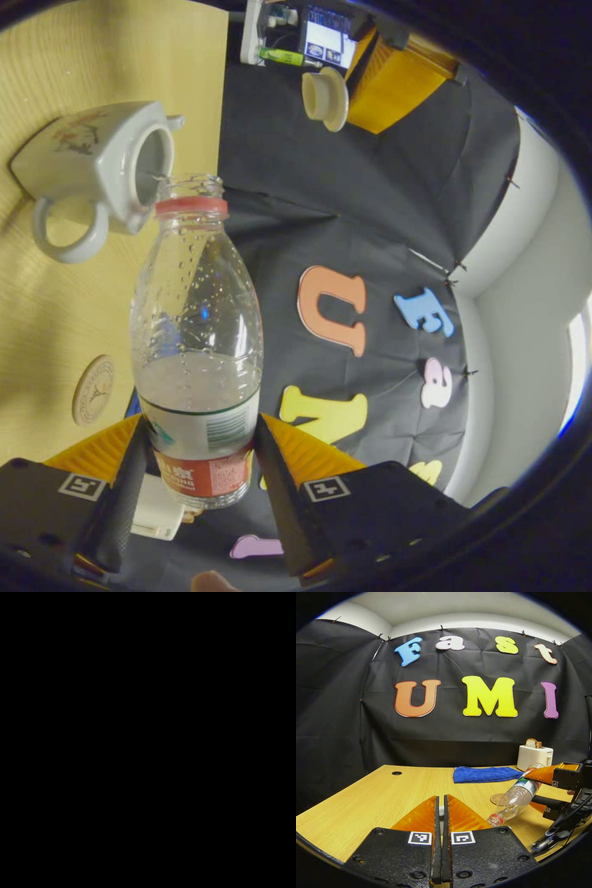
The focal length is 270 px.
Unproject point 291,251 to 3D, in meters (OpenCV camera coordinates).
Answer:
(-0.008, -0.147, 0.796)

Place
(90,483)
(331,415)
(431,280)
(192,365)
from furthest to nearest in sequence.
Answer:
(431,280) > (331,415) > (192,365) > (90,483)

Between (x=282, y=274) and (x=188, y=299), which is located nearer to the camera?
(x=188, y=299)

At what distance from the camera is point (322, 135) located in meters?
0.821

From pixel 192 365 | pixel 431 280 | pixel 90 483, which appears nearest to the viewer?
pixel 90 483

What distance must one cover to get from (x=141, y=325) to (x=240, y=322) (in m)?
0.041

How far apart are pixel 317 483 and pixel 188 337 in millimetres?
80

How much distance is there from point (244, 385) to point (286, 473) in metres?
0.047

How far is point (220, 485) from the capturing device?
0.109m

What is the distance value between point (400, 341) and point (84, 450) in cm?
88.8

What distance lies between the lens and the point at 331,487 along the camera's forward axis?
2.79 inches

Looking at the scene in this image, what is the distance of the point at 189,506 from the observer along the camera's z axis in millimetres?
106

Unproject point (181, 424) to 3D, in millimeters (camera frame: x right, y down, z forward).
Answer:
(-45, 63, 96)

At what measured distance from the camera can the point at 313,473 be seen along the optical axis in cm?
8.5

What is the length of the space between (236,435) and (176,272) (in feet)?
0.288

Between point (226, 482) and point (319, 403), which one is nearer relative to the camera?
point (226, 482)

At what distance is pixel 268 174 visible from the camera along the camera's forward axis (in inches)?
33.12

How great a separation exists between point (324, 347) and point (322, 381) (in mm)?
106

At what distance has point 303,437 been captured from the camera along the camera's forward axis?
115 mm

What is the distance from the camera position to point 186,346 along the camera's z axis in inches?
3.75

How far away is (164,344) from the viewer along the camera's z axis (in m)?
0.094

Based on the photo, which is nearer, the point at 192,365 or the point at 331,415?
the point at 192,365

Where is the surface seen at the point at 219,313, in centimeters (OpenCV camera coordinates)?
(-2.9, 0.7, 10.0)
